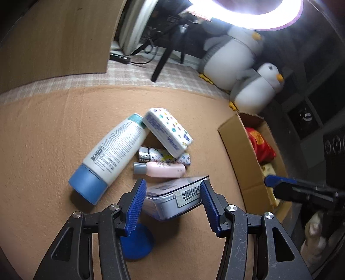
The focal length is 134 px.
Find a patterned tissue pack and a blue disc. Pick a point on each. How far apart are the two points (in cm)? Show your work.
Patterned tissue pack: pixel (168, 131), depth ≈ 17.2 cm
Blue disc: pixel (136, 243), depth ≈ 12.0 cm
Difference in the image plane ≈ 13.7 cm
Depth difference = 17.2 - 12.0 = 5.2 cm
Straight-line distance = sqrt(difference in the image plane^2 + depth difference^2) = sqrt(13.7^2 + 5.2^2) = 14.7 cm
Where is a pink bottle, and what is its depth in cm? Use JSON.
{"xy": [162, 169], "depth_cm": 17.2}
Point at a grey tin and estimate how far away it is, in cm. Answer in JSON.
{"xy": [177, 198], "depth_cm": 10.8}
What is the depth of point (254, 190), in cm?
20.8
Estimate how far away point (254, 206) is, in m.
0.21
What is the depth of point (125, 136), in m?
0.16
